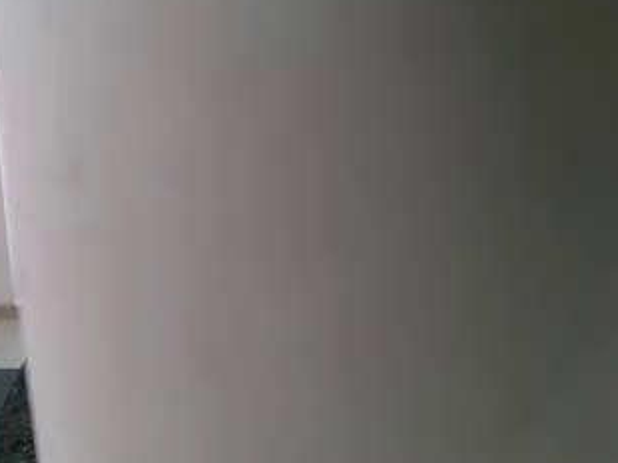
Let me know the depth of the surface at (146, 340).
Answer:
Somewhere near 2.0 inches.
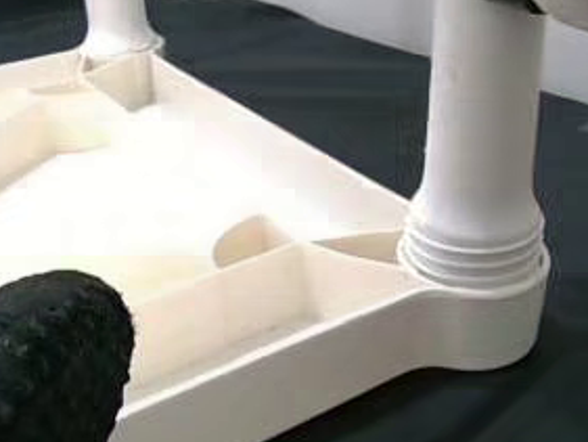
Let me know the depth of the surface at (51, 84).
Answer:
Somewhere near 19.4 inches.
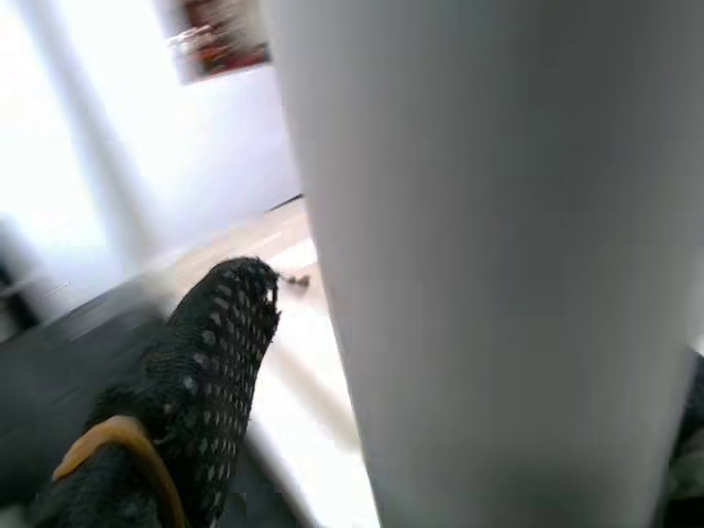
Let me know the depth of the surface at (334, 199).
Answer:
Somewhere near 1.8 inches.
